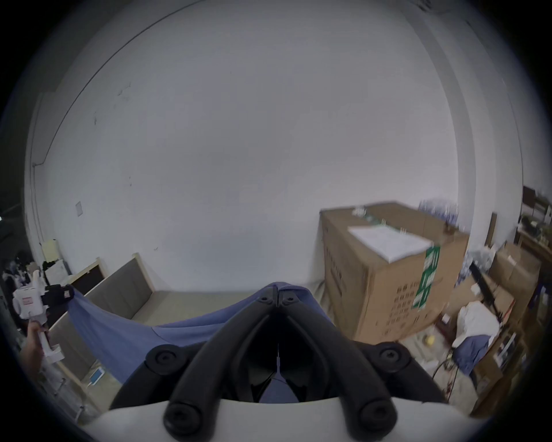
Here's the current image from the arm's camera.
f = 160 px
> distance from camera to the surface at (x=169, y=286)? Use centimetres.
That's 115.9cm.
> The surface at (x=360, y=319) is how far from the camera? Use centimetres.
Around 43.6cm.
> Which one's nearer, the surface at (x=136, y=244) or the surface at (x=241, y=124)?
That would be the surface at (x=241, y=124).
> Can you tell how far the surface at (x=330, y=282) is from the camera? Use centimetres.
It's 89.3cm away.
> how far away is the surface at (x=331, y=130) from the camera in this shot
Use centimetres.
Maybe 82.8cm.
